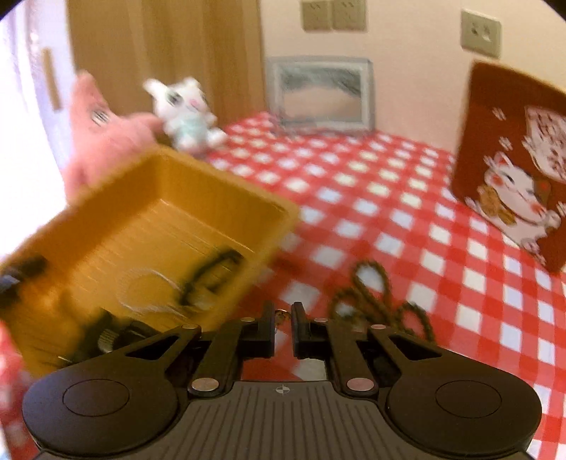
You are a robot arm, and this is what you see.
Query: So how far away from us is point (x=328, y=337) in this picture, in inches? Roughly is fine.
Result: approx. 3 inches
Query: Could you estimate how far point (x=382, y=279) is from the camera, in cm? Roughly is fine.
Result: approx. 25 centimeters
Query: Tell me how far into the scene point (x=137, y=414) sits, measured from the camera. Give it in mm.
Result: approx. 41 millimeters
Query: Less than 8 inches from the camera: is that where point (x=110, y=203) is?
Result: nope
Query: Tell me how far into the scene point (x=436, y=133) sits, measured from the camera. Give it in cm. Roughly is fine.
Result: approx. 48 centimeters
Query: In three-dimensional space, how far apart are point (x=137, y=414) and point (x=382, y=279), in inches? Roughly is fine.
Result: approx. 10 inches
